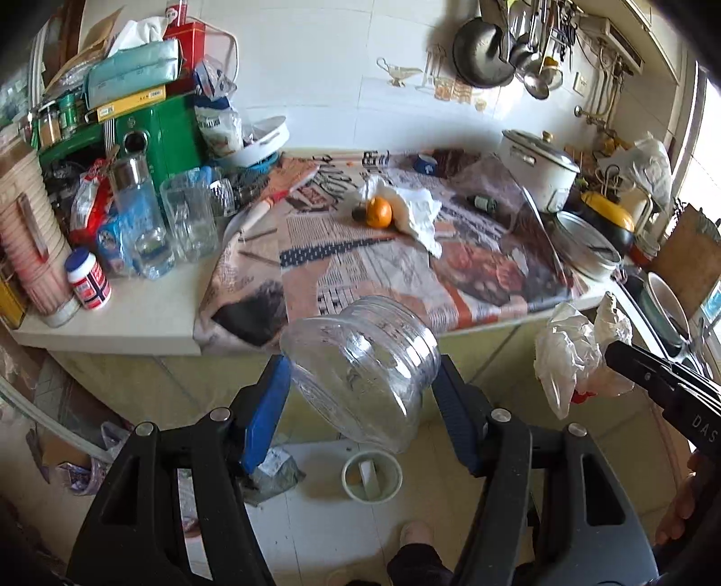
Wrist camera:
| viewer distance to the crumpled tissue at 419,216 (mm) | 483 |
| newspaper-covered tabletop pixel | 473,288 |
